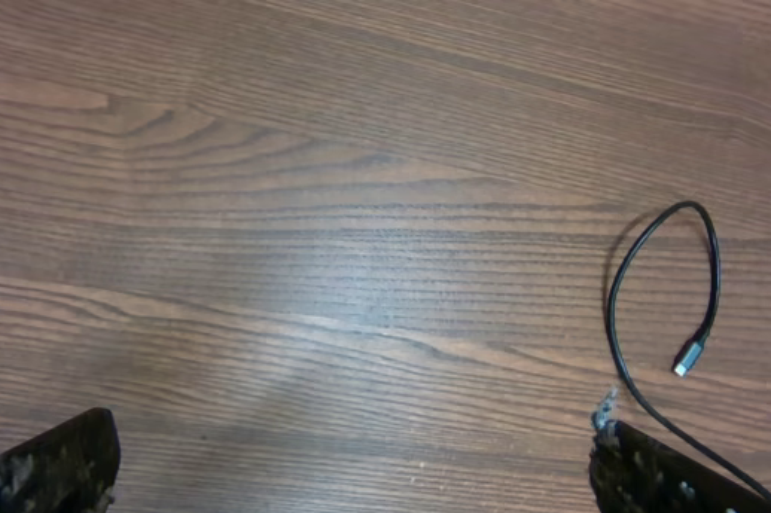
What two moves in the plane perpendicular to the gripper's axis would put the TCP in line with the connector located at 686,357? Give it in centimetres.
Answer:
Go 24.3 centimetres to the right and 14.6 centimetres down.
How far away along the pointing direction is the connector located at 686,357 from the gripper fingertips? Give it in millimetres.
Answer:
Around 223 millimetres to go.
